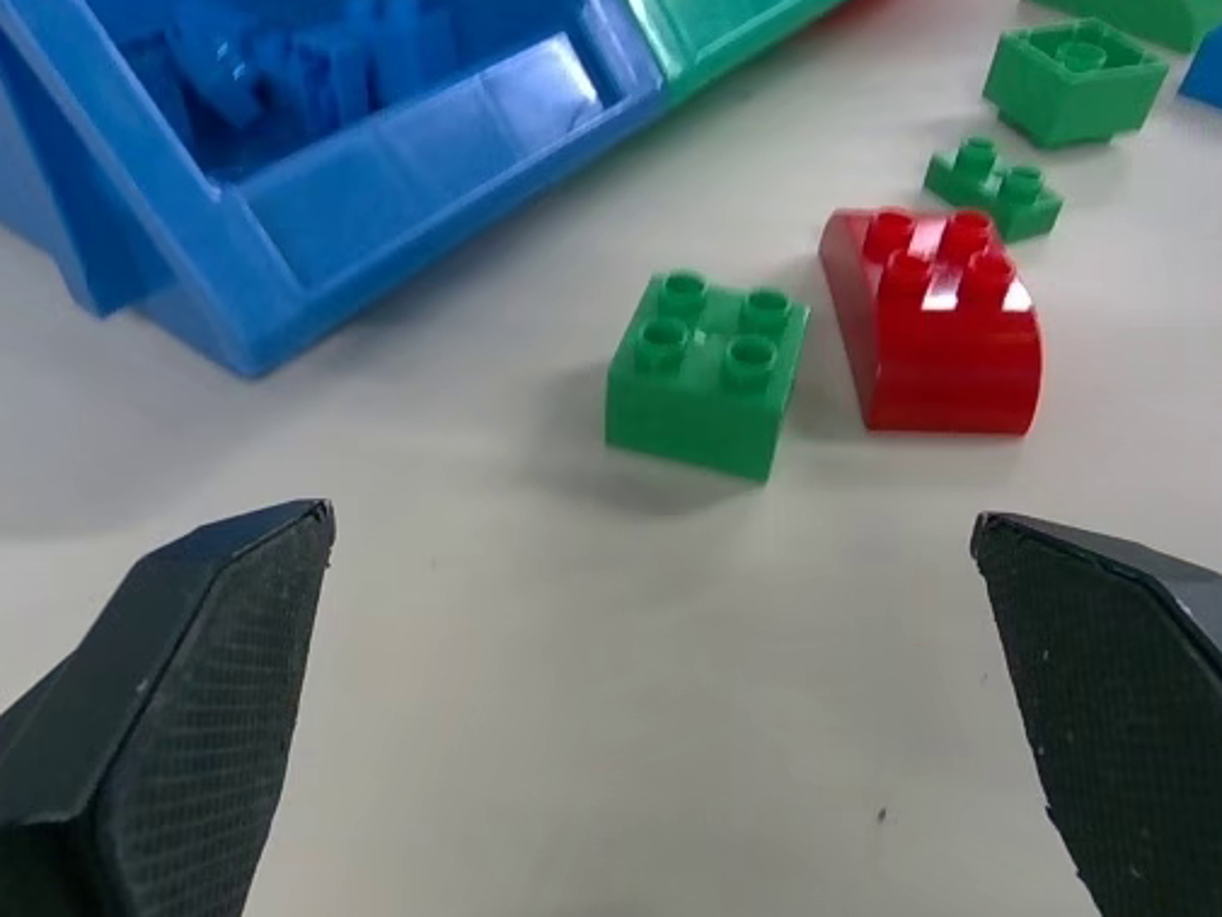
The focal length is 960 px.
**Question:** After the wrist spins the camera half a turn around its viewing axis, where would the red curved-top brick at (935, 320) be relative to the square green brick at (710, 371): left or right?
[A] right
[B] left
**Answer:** [B] left

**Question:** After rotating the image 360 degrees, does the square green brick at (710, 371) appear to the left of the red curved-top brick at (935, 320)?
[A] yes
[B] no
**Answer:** [A] yes

